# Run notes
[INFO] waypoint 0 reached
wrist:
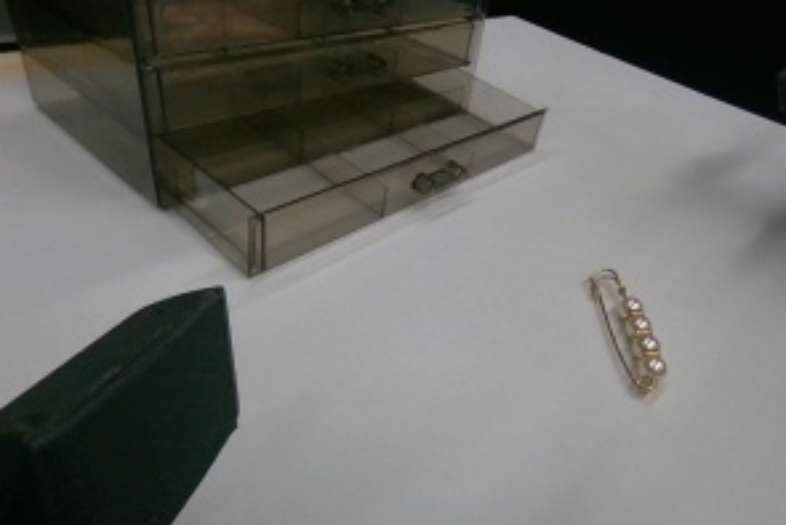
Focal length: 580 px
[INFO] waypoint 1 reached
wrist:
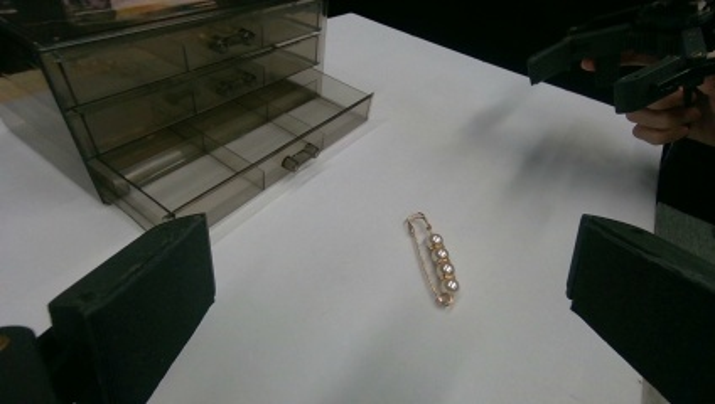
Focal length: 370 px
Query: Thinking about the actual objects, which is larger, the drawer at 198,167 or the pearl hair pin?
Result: drawer
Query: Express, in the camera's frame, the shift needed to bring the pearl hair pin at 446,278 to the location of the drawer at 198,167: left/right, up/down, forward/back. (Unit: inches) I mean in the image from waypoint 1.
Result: left: 7.1, up: 3.0 and forward: 2.1
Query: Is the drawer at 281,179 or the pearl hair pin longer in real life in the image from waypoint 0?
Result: drawer
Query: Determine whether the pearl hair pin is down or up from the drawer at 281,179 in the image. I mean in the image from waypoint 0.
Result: down
